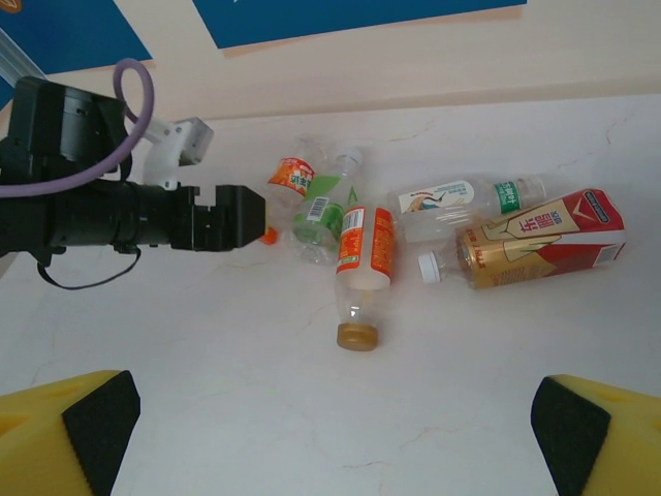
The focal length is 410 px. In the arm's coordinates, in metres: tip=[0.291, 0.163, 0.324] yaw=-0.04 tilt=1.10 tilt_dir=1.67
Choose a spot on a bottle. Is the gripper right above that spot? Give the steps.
Bottle: pixel (364, 273)
Spot straight below the gripper: (429, 492)
Offset right in the picture ≈ -0.036 m
Offset up in the picture ≈ 0.189 m
Picture right, in the arm's axes = (cos(yaw), sin(yaw)) = (cos(-0.04), sin(-0.04)) = (0.999, -0.040)
Picture up, in the arm's axes = (-sin(yaw), cos(yaw)) = (0.040, 0.999)
Move = offset right · picture right + offset up · picture up = -0.036 · (0.999, -0.040) + 0.189 · (0.040, 0.999) = (-0.028, 0.190) m
Target = tip + move = (0.291, 0.163) + (-0.028, 0.190) = (0.263, 0.353) m
Distance to move = √((-0.028)² + 0.190²) = 0.192 m
Lined up (within 0.02 m)? 0.192 ≥ 0.02, so no
